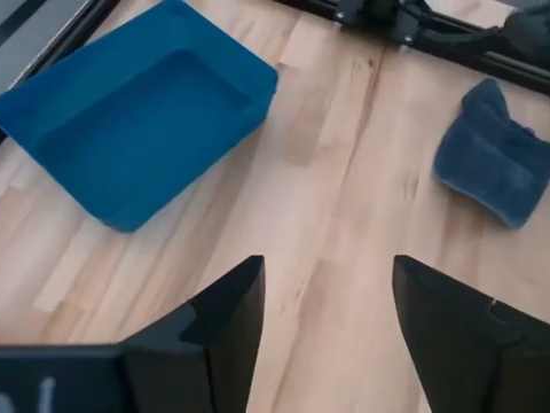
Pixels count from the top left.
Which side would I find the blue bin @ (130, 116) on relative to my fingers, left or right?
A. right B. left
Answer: B.
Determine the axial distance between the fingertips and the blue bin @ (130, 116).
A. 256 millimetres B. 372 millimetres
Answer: B.
